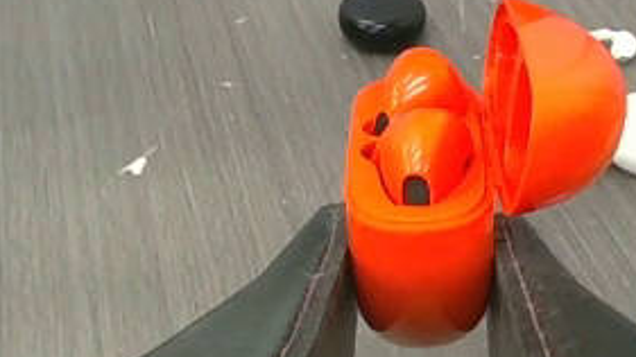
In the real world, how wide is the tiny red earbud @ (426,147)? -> ~13 millimetres
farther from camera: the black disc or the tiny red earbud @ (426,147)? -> The black disc
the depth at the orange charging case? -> ~111 millimetres
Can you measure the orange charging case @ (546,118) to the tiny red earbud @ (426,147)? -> ~17 millimetres
